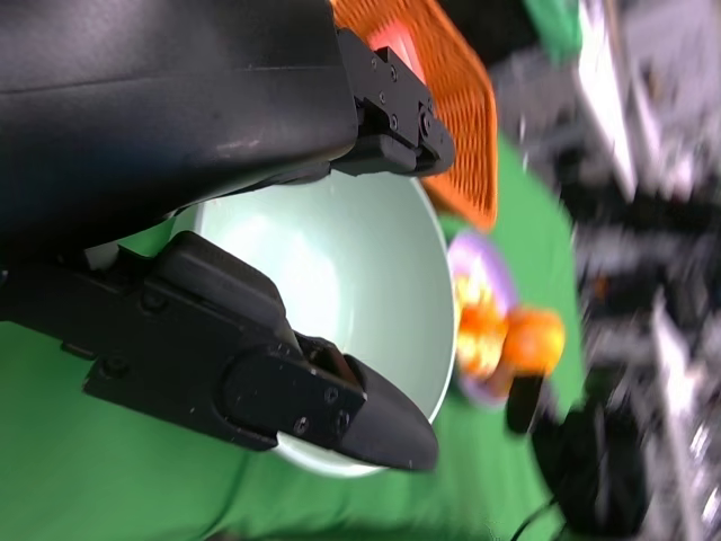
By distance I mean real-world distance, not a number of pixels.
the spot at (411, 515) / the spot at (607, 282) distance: 2.830 meters
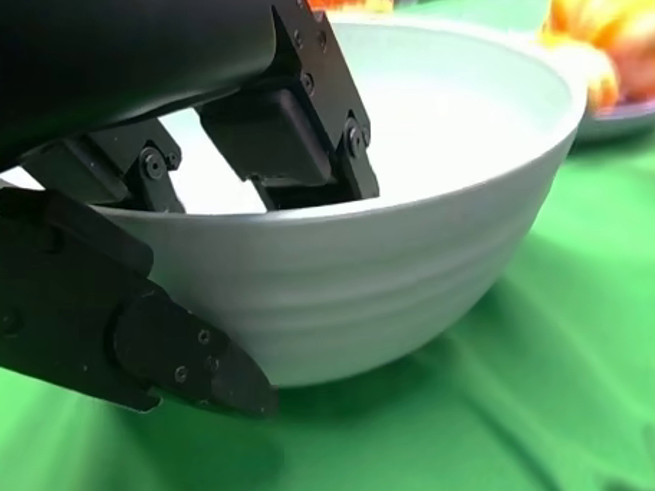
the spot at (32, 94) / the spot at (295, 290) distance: 0.084 meters
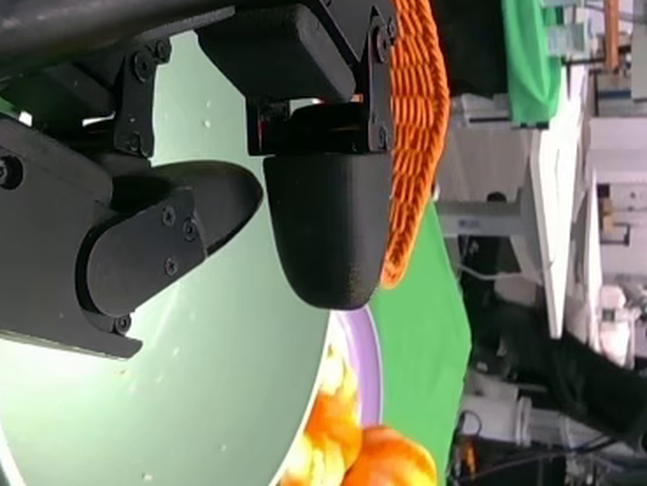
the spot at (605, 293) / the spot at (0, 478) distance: 3.081 meters
